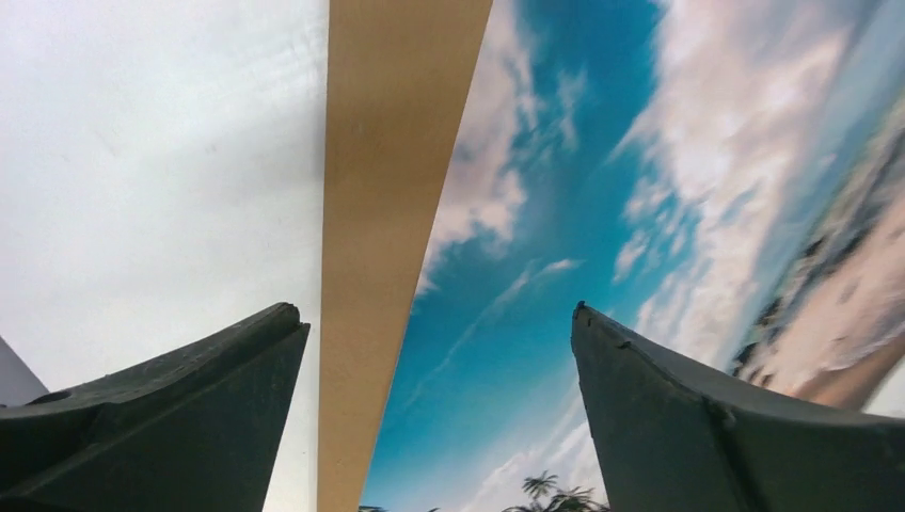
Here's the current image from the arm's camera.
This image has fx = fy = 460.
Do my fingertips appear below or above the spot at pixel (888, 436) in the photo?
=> above
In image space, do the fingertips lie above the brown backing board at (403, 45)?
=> no
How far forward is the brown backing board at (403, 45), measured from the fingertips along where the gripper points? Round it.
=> 4 inches
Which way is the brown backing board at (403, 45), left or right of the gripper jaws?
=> left
